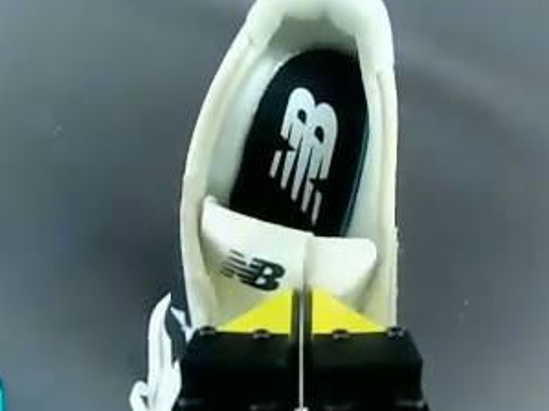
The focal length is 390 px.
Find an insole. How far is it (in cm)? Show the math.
Location: (298, 177)
Opposite edges: (252, 122), (362, 153)
Span in pixels = √((362 − 252)² + (153 − 122)²) = 114 px
Physical span ≈ 4.4 cm
Distance = focal length × physical span ÷ span in pixels = 390 × 4.4 ÷ 114 = 15.1 cm
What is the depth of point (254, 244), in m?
0.124
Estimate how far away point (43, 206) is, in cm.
20.3
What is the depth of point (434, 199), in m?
0.222
